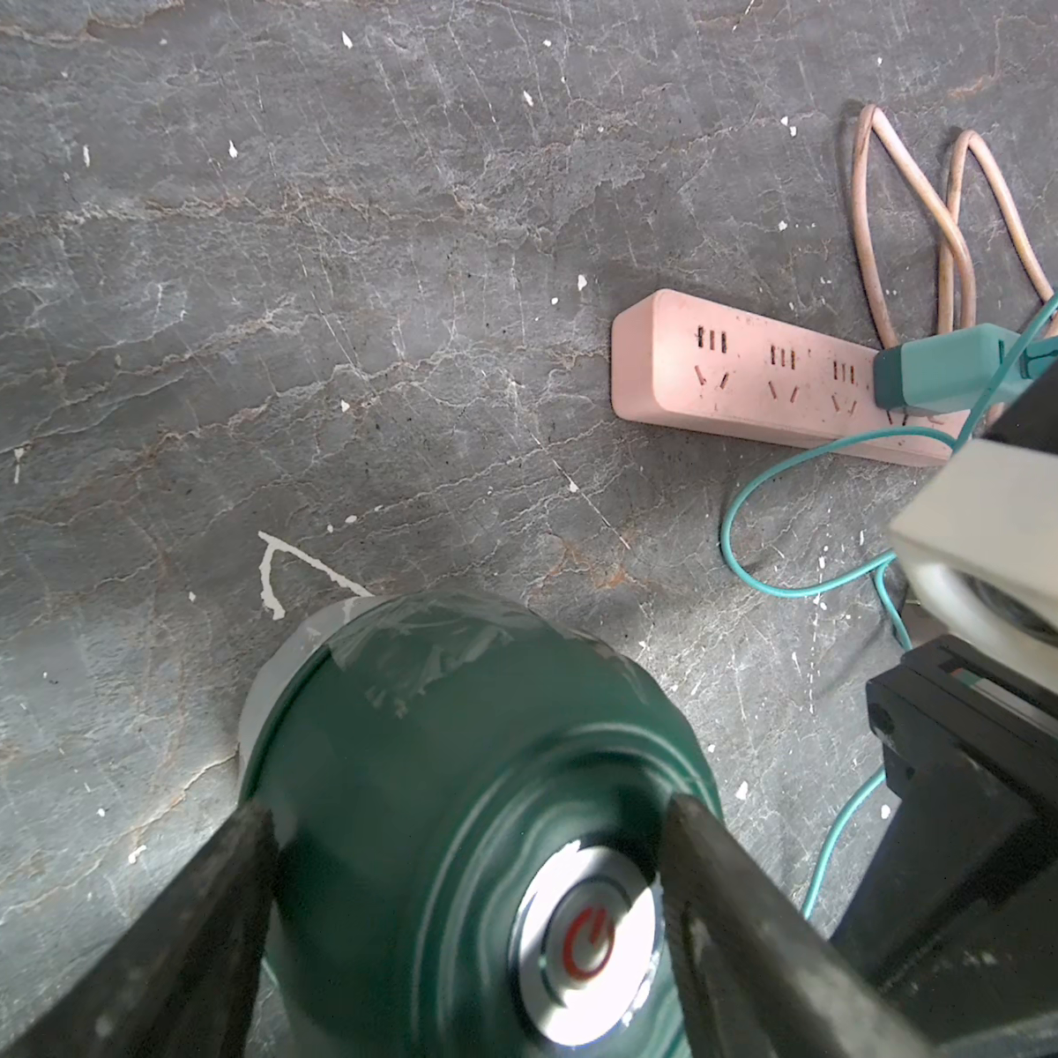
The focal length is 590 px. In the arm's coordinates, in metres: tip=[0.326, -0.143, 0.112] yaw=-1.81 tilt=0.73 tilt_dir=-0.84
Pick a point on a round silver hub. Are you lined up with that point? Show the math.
Round silver hub: pixel (581, 942)
Going straight down, the gripper lands at: (465, 840)
Offset right in the image ≈ 0.012 m
Offset up in the image ≈ -0.010 m
Image right, in the arm's axes = (cos(yaw), sin(yaw)) = (cos(-1.81), sin(-1.81)) = (-0.237, -0.972)
Image up, in the arm's axes = (-sin(yaw), cos(yaw)) = (0.972, -0.237)
Move = offset right * image right + offset up * image up = 0.012 * (-0.237, -0.972) + (-0.010) * (0.972, -0.237) = (-0.013, -0.009) m
Target = tip + move = (0.326, -0.143) + (-0.013, -0.009) = (0.313, -0.152) m
Length of the move = sqrt((-0.013)^2 + (-0.009)^2) = 0.016 m
Lined up (within 0.02 m)? 0.016 < 0.02, so yes
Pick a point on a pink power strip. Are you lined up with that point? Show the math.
Pink power strip: pixel (747, 375)
Going straight down, the gripper lands at: (465, 840)
Offset right in the image ≈ 0.161 m
Offset up in the image ≈ 0.115 m
Image right, in the arm's axes = (cos(yaw), sin(yaw)) = (cos(-1.81), sin(-1.81)) = (-0.237, -0.972)
Image up, in the arm's axes = (-sin(yaw), cos(yaw)) = (0.972, -0.237)
Move = offset right * image right + offset up * image up = 0.161 * (-0.237, -0.972) + 0.115 * (0.972, -0.237) = (0.074, -0.184) m
Target = tip + move = (0.326, -0.143) + (0.074, -0.184) = (0.400, -0.327) m
Length of the move = sqrt(0.074^2 + (-0.184)^2) = 0.198 m
Lined up (within 0.02 m)? 0.198 >= 0.02, so no
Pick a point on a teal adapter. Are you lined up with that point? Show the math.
Teal adapter: pixel (942, 368)
Going straight down, the gripper lands at: (465, 840)
Offset right in the image ≈ 0.249 m
Offset up in the image ≈ 0.122 m
Image right, in the arm's axes = (cos(yaw), sin(yaw)) = (cos(-1.81), sin(-1.81)) = (-0.237, -0.972)
Image up, in the arm's axes = (-sin(yaw), cos(yaw)) = (0.972, -0.237)
Move = offset right * image right + offset up * image up = 0.249 * (-0.237, -0.972) + 0.122 * (0.972, -0.237) = (0.060, -0.271) m
Target = tip + move = (0.326, -0.143) + (0.060, -0.271) = (0.386, -0.414) m
Length of the move = sqrt(0.060^2 + (-0.271)^2) = 0.278 m
Lined up (within 0.02 m)? 0.278 >= 0.02, so no
